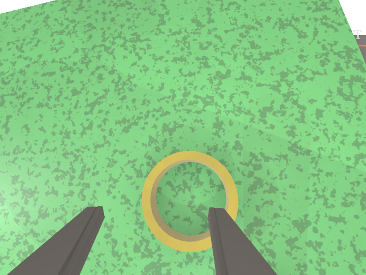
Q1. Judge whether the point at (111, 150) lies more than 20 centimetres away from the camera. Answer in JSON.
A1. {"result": true}

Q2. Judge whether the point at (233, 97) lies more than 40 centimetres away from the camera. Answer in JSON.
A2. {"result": false}

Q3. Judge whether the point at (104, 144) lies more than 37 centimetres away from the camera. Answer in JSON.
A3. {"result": false}

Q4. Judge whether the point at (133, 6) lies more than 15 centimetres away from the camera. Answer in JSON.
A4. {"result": true}

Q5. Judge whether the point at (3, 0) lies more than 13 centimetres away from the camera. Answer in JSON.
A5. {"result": true}

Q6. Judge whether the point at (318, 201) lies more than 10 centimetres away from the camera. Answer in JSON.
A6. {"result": true}

